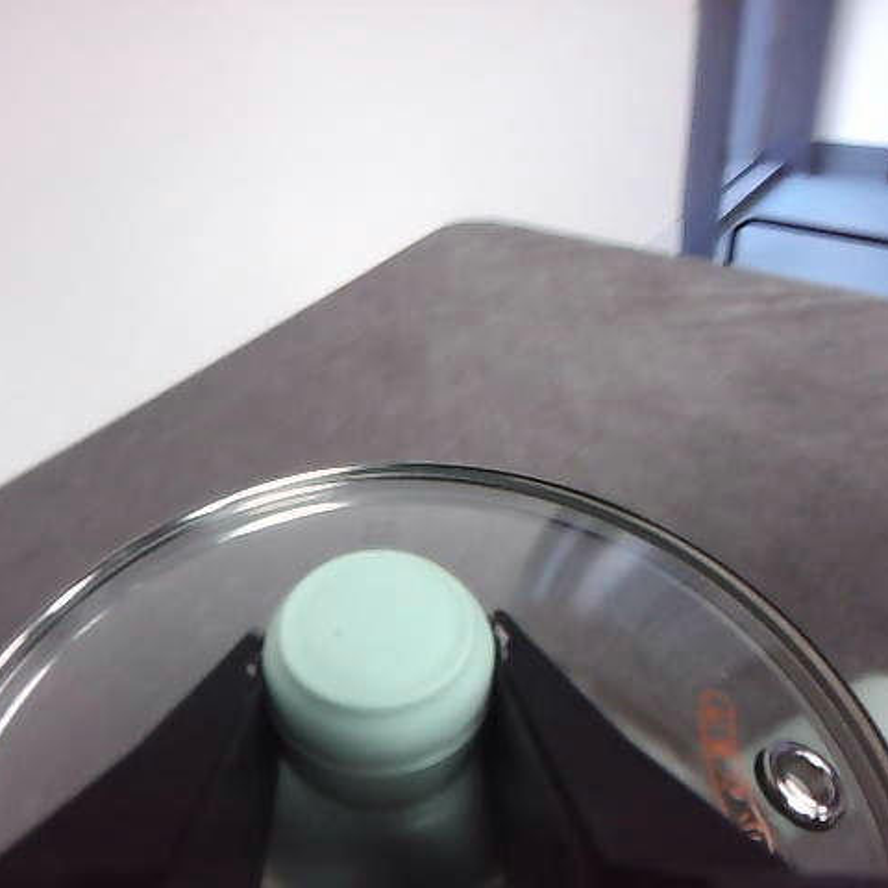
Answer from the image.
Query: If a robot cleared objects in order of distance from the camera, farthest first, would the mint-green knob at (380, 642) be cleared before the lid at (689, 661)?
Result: No
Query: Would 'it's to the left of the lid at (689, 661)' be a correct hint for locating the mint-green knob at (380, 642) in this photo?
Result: Yes
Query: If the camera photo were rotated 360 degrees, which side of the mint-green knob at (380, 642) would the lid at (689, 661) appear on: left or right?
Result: Right
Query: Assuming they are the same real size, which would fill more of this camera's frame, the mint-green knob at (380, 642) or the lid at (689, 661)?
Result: The mint-green knob
